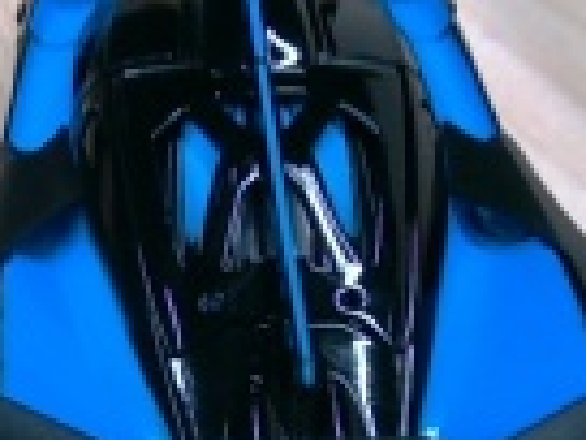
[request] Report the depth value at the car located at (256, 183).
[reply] 0.09 m
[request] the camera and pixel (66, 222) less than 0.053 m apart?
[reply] no
